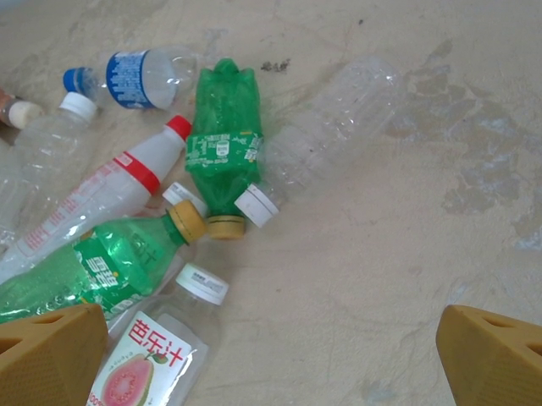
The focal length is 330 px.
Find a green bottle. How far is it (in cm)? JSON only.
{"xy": [115, 266], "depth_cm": 21.5}
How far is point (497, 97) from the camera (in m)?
0.291
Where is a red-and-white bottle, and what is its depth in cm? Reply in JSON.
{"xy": [121, 186], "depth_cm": 28.9}
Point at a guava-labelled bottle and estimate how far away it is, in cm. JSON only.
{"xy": [157, 361], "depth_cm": 23.1}
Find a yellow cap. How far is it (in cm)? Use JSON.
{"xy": [187, 219], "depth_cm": 23.4}
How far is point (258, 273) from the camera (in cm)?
28.4
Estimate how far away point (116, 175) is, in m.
0.289
